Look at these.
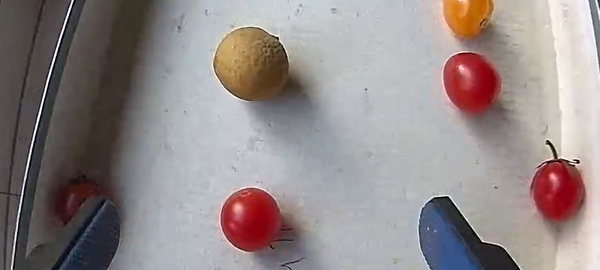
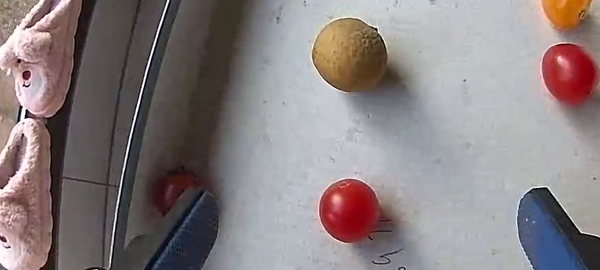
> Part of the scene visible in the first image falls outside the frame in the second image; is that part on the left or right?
right
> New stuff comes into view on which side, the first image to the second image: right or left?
left
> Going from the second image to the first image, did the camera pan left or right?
right
